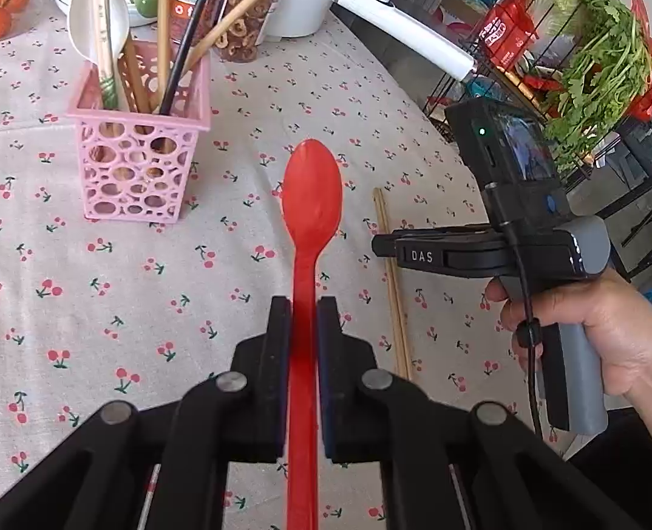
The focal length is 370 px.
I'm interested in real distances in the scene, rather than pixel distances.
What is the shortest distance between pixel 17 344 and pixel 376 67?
54.3 centimetres

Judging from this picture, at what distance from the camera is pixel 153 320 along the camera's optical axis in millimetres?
209

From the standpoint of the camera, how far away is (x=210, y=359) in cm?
21.4

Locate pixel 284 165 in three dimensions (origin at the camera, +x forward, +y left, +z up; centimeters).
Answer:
(32.1, 3.7, 8.7)

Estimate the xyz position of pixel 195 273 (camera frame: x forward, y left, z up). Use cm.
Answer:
(23.7, 8.6, -0.7)

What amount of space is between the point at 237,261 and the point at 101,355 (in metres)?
0.11

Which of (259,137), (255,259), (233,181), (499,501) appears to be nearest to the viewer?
(499,501)

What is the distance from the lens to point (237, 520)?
17.0 centimetres

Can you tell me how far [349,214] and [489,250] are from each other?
160 millimetres

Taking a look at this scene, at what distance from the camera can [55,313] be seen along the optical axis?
0.18 metres

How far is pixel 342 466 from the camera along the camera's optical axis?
0.21m

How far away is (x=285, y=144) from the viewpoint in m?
0.33

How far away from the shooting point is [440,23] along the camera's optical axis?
208.1cm

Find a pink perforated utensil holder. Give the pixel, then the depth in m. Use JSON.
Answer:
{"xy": [136, 163], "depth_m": 0.185}

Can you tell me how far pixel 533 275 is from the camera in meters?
0.17

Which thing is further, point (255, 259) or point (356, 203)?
point (356, 203)

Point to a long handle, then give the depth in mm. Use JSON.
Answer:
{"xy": [410, 29], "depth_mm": 393}

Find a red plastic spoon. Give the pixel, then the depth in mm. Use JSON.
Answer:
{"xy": [310, 202], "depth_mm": 137}

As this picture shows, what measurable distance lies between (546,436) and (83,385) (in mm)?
368

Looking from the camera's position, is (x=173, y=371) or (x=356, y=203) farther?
(x=356, y=203)
